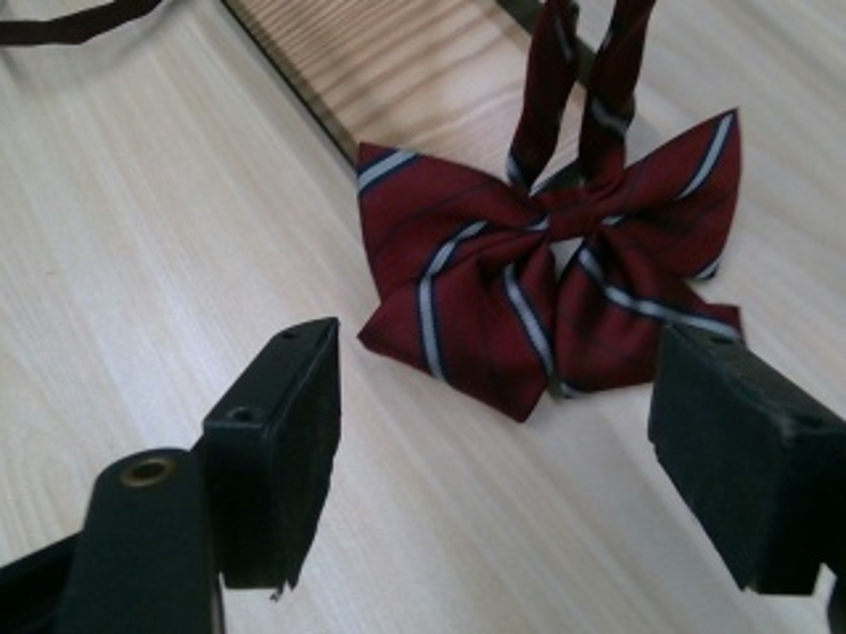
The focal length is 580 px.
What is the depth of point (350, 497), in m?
0.205
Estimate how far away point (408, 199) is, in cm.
17.6
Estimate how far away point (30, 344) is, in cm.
23.3
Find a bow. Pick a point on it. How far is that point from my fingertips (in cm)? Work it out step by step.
Where the fingertips would meet: pixel (486, 350), depth ≈ 11.2 cm
Bow: pixel (556, 294), depth ≈ 19.5 cm
Ahead = object depth − fingertip depth = 19.5 − 11.2 = 8.3 cm
Right of the fingertips ≈ 3.0 cm
Down from the fingertips ≈ -1.4 cm
Straight-line distance = √(ahead² + right² + down²) = √(8.3² + 3.0² + (-1.4)²) = 8.9 cm
